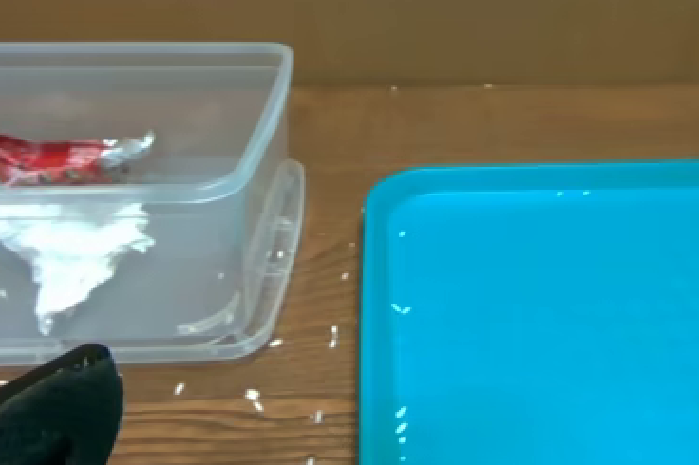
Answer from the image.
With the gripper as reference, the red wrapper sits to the left.
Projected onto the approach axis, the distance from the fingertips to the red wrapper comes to 289 millimeters.
